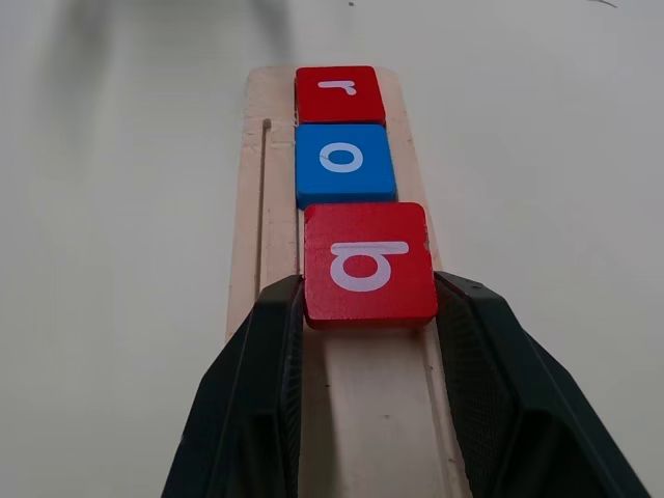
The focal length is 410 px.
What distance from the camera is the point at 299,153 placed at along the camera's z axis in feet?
0.450

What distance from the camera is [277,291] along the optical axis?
0.292 feet

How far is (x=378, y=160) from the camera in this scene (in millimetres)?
136

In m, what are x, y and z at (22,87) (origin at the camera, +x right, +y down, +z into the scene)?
(-0.122, -0.065, 0.165)

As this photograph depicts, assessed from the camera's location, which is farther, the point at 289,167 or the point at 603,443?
the point at 289,167

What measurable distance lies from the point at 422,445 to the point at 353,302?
0.037 m

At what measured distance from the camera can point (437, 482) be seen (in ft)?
0.294

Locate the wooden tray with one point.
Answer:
(260, 208)

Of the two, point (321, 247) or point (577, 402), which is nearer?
point (577, 402)

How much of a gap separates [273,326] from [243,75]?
5.30 inches

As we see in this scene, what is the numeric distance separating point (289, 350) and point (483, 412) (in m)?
0.034

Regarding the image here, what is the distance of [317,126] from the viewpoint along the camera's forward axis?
0.143m

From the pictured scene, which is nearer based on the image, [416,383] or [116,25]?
[416,383]

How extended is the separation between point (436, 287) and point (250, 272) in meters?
0.055

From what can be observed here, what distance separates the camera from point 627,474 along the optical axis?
55mm

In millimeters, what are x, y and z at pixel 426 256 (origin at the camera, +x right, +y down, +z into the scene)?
(24, 2, 99)

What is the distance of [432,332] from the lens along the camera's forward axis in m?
0.110

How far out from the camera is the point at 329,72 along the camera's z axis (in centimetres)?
15.8
